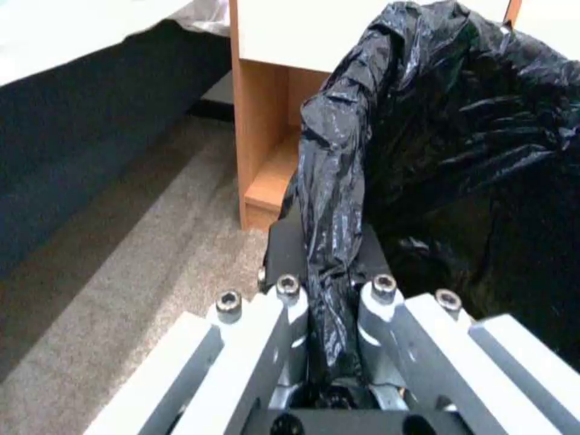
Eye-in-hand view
If I drew a straight line from pixel [102, 379] to pixel [152, 191], how long would it be (cm)? No need to be exact. In the real scene, pixel [102, 379] and pixel [152, 191] are separated by 39cm, point to point.
If I drew a straight line from pixel [256, 204] to pixel [150, 336], how long would it be (cm)? No need to be exact. In the real scene, pixel [256, 204] and pixel [150, 336] are separated by 27cm, point to point.
If I drew a straight line from pixel [222, 124] to pixel [28, 20], how long would it be (cm)? No need to be exact. In the real scene, pixel [222, 124] and pixel [28, 20] are separated by 79cm, point to point.
What depth does the camera see pixel [150, 336] at (cm)? No need to be exact. Relative to the camera, pixel [150, 336] sits at a depth of 48cm.
How much distance separates the camera from pixel [102, 379] (cm)? No need to be exact. The camera is separated from pixel [102, 379] by 44cm.
What's the camera depth reading for pixel [256, 204] (cm)? No need to be exact. The range from the camera to pixel [256, 204] is 62cm.
